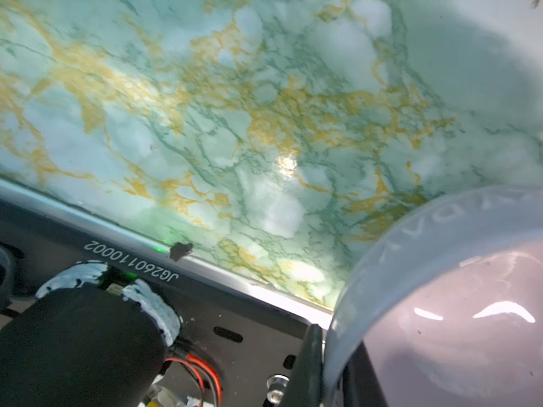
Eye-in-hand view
The camera is separated from the point at (133, 105) by 126 mm.
From the lens, the point at (449, 138) is about 99 mm away.
The point at (313, 379) is at a depth of 72 mm.
In camera coordinates, the point at (376, 356) has a depth of 108 mm.
In camera coordinates, the point at (537, 332) has a depth of 98 mm.
The distance between the lens and the point at (196, 405) is 165 mm.
